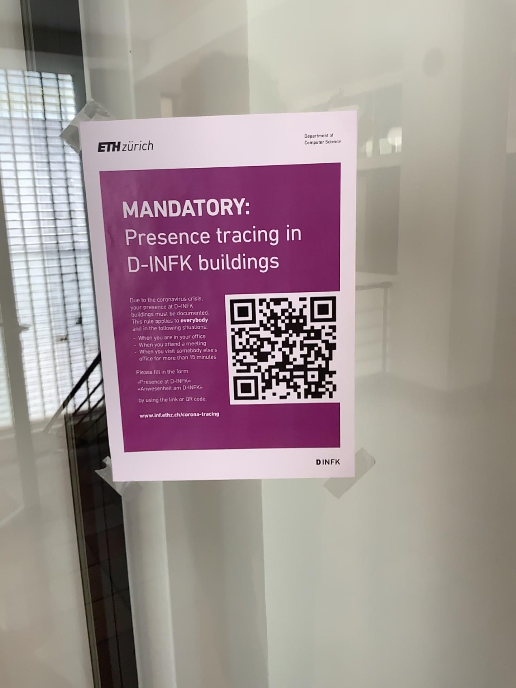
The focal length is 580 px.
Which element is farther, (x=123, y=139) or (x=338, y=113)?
(x=338, y=113)

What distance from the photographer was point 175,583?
3.33 ft

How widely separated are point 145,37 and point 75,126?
1.38ft

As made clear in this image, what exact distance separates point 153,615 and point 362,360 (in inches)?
23.4

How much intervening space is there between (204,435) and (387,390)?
568mm

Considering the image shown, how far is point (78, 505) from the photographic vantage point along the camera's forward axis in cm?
99

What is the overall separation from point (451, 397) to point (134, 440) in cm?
61

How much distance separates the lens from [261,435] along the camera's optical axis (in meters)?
0.50

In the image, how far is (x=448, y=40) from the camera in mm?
831

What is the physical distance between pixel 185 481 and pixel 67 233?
0.45 meters

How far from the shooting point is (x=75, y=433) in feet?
3.24

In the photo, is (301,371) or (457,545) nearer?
(301,371)

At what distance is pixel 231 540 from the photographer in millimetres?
1148

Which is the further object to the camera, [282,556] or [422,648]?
[282,556]

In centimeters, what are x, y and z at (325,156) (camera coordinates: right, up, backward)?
(5, 14, -45)

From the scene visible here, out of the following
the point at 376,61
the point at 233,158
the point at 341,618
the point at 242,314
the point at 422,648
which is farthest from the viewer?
the point at 341,618

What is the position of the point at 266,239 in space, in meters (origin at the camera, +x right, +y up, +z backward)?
(0.01, 0.08, -0.46)

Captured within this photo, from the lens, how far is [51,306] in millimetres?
1038

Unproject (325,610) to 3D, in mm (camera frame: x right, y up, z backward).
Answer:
(137, -549, -1157)

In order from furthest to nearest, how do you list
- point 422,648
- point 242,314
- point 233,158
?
point 422,648
point 242,314
point 233,158

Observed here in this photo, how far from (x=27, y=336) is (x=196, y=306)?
2.59 ft

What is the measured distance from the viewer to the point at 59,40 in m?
0.84

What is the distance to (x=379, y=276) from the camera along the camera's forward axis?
3.18 feet
